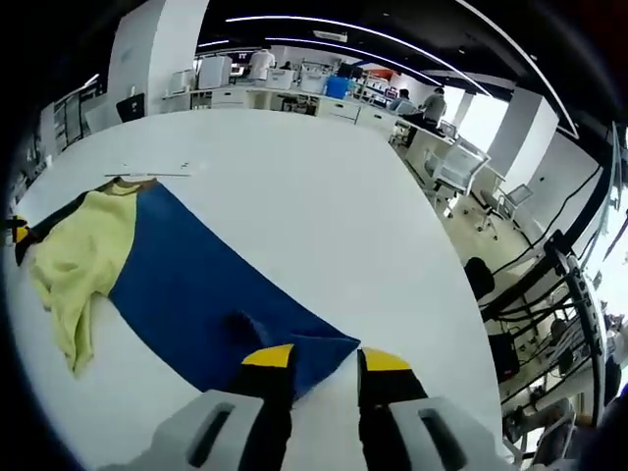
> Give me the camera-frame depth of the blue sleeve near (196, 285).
Roughly 16.5 cm from the viewpoint.
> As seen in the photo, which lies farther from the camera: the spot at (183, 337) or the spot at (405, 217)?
It would be the spot at (405, 217).
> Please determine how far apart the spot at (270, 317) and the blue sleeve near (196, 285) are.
7.7 cm
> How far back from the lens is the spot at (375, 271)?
Looks like 22.7 cm.
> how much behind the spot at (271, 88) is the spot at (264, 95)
It's 52.0 cm deeper.
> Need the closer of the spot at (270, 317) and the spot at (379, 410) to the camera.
I'd say the spot at (379, 410).
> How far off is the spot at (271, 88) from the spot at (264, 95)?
Approximately 71.7 cm.
